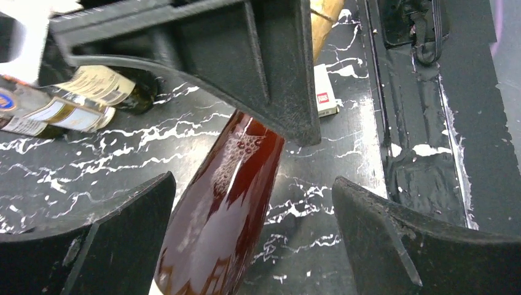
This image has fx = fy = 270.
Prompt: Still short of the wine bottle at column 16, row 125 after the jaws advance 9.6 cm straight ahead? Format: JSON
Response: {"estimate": true}

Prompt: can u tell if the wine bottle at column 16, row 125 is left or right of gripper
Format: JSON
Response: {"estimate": "left"}

